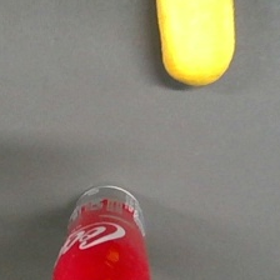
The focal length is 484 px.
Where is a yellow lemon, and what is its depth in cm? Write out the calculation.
Location: (195, 7)
Endpoints: (155, 10), (234, 5)
Size in the image = √((234 − 155)² + (10 − 5)²) = 79 px
True size ≈ 4.4 cm
Depth = focal length × true size / size in the image = 484 × 4.4 / 79 = 27.0 cm
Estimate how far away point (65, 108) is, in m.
0.331
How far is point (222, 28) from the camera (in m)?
0.268
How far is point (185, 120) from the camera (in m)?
0.332
